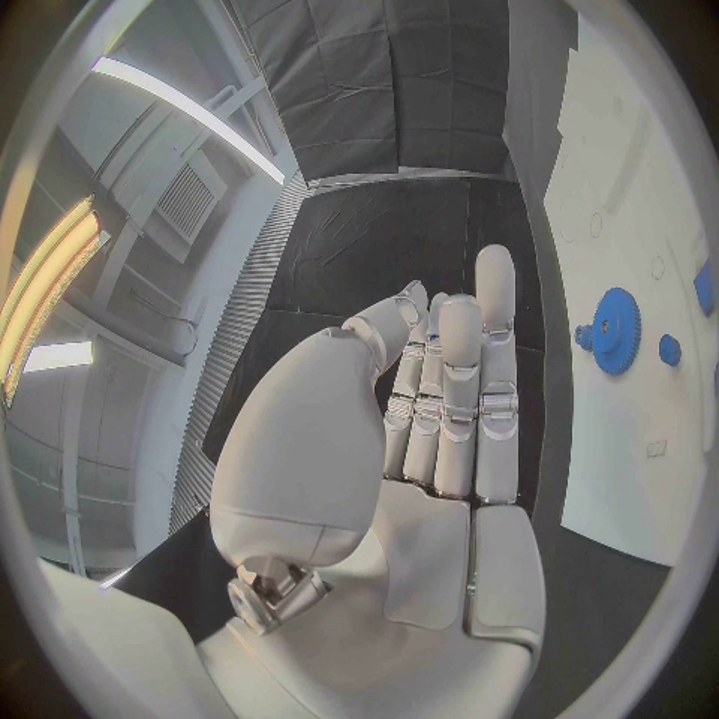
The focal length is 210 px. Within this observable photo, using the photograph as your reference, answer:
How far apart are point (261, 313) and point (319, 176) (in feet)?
2.81

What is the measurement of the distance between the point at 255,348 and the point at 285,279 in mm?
360

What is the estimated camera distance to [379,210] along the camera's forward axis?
100.5cm

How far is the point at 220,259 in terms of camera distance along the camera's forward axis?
141.0cm

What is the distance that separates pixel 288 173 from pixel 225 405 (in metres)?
1.82

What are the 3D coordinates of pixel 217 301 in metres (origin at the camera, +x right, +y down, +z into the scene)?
(-1.091, -0.355, 1.280)

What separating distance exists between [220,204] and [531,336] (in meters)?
2.69

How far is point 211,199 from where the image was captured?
1.38 m

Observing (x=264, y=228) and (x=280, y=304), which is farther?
(x=264, y=228)

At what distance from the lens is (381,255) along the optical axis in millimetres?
909

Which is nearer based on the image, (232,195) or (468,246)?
(468,246)

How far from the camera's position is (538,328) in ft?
2.00

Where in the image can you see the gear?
[614, 331]

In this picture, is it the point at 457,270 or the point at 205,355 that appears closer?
the point at 457,270

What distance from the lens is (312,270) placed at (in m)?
1.03

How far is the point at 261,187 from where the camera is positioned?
162.1cm

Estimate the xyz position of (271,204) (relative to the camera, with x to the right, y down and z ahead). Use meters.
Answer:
(-0.802, -1.103, 1.489)

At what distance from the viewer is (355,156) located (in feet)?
3.29
